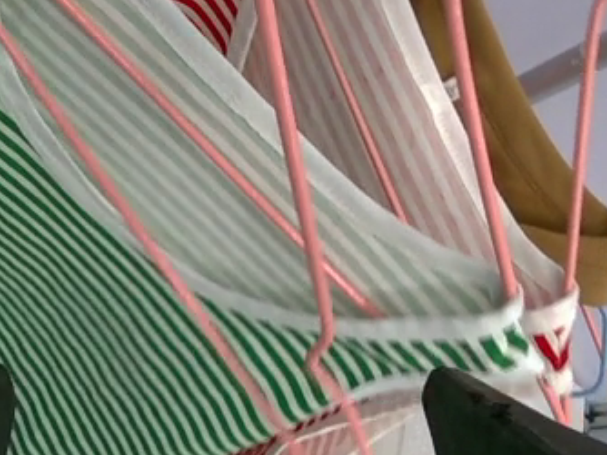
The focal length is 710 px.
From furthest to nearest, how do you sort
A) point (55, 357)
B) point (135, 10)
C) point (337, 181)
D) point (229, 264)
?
point (55, 357)
point (229, 264)
point (337, 181)
point (135, 10)

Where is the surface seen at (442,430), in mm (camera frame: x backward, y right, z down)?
(-141, 28, 41)

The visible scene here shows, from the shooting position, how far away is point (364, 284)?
283mm

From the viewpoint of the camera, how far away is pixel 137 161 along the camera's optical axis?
265mm

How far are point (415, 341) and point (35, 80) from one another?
17.1cm

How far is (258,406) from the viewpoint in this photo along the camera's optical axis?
33.1cm

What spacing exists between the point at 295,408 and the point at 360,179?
11.7 centimetres

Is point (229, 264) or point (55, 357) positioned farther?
point (55, 357)

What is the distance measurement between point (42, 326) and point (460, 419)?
0.281 meters

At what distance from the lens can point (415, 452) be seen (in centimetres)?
72.5

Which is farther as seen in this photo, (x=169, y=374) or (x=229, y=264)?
(x=169, y=374)

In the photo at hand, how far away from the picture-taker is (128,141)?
0.851 feet

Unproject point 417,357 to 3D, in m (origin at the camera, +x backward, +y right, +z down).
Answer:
(-0.287, 0.045, 0.053)

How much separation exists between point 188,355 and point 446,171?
14.8cm

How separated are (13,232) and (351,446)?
0.683ft

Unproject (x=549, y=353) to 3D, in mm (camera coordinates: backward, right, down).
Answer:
(-315, 106, 56)

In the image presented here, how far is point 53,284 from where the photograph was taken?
0.329m

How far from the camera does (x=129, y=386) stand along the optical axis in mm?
354

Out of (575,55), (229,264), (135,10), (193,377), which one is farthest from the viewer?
(575,55)

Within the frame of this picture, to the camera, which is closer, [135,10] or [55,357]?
[135,10]

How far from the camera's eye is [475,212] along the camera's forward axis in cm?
33.3

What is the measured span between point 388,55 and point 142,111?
13.7 centimetres

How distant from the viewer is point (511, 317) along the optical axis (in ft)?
0.867
